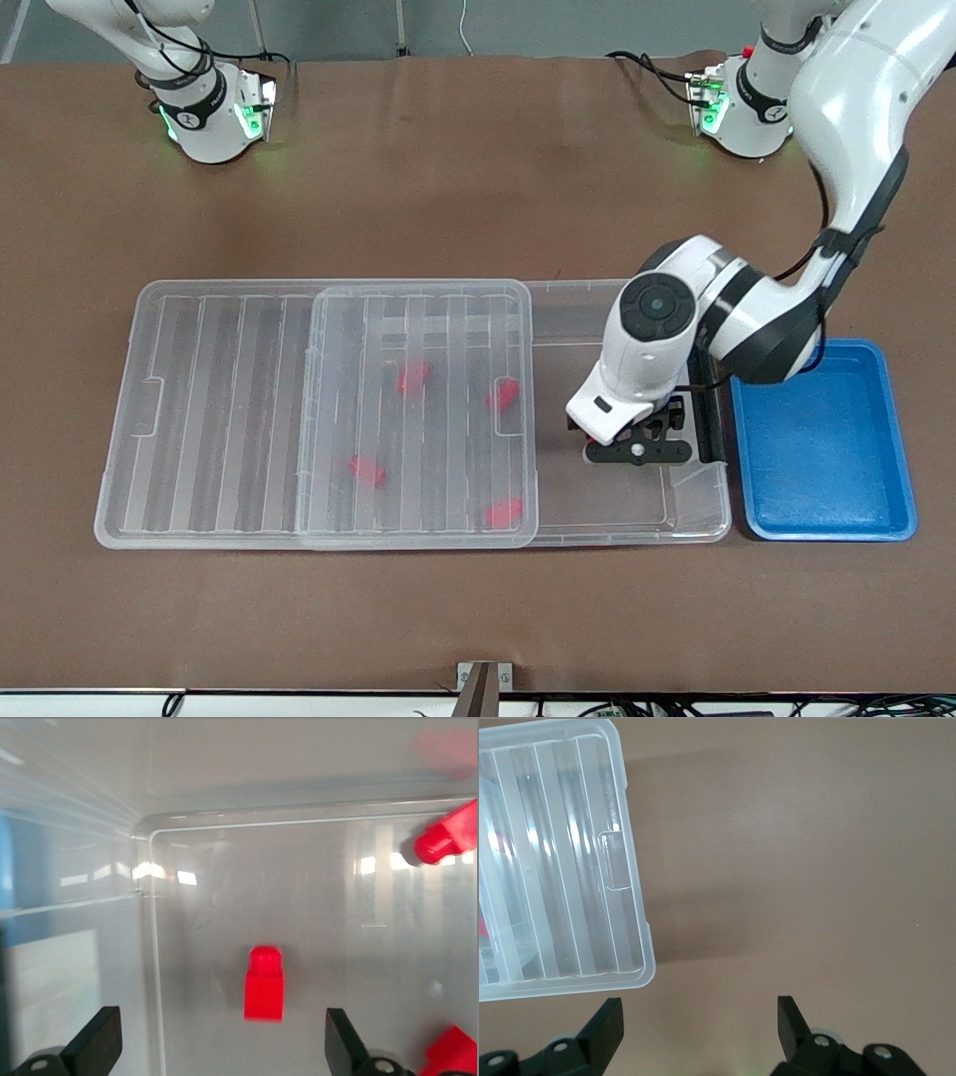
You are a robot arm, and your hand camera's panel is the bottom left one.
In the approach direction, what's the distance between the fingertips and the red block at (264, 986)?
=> 10.9 cm more.
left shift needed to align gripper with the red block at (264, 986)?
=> no
